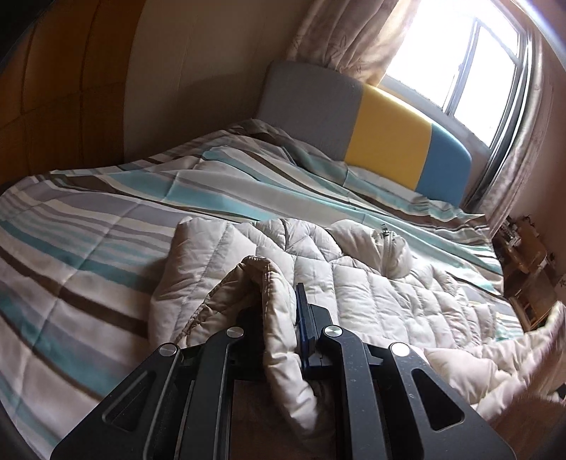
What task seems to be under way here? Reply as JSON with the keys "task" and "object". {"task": "handling a garment on a bed, possibly folding or spreading it", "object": "cream quilted garment"}
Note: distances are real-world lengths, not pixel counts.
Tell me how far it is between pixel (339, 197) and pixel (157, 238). 53.5 cm
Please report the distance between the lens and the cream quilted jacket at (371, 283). 25.1 cm
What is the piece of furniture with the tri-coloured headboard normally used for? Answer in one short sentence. It is a bed, used for sleeping and resting.
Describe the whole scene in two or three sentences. A bed with striped bedding in teal, grey, brown and white stands in a room, with a grey, yellow and blue headboard behind it. A cream quilted garment is spread over the bed, with part of it held up close to the camera by black gripper fingers. Bright light comes in through a window with pale curtains at the upper right.
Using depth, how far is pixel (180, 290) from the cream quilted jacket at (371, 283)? 21.4 cm
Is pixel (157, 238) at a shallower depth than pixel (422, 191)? Yes
